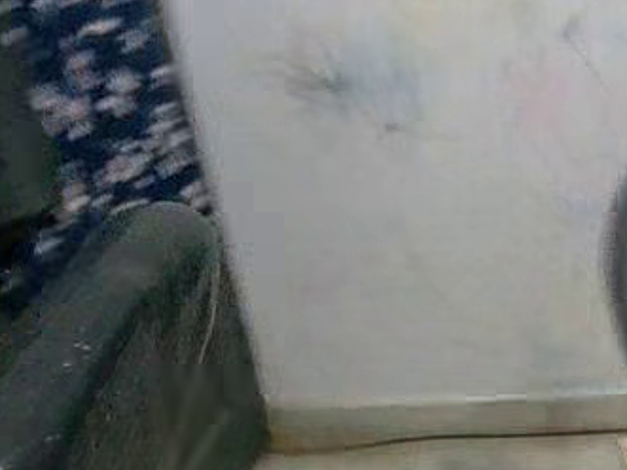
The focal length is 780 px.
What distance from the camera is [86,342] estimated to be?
2.71 inches

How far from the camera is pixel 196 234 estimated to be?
9.4 centimetres

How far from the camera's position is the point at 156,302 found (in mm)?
78

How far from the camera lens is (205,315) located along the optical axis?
102 millimetres

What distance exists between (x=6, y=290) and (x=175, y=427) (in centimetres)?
87.8

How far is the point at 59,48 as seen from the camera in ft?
3.166

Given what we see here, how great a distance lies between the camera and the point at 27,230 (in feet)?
2.930

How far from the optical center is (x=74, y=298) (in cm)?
7.4

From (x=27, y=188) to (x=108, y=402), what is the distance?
2.526ft

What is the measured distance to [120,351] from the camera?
70mm

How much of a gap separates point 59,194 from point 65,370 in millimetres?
872

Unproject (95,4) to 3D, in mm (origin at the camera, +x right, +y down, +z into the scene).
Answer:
(-275, -293, 1006)

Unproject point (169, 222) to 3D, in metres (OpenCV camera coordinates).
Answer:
(-0.016, -0.001, 0.092)

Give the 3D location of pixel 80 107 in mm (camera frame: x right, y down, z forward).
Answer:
(-288, -160, 993)

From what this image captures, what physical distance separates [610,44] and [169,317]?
117.4 cm

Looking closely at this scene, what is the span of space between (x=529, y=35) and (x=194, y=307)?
115.3 cm

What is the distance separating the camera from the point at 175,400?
89 millimetres
